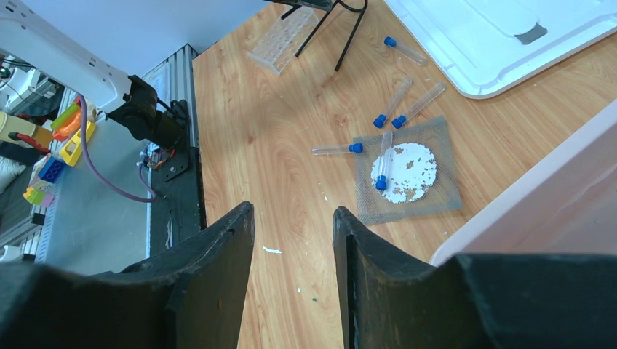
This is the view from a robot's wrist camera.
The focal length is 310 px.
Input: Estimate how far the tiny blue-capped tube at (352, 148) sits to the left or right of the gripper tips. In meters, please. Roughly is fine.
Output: Roughly 0.07 meters to the right.
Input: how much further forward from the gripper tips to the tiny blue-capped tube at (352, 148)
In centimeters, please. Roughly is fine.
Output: 22 centimeters or so.
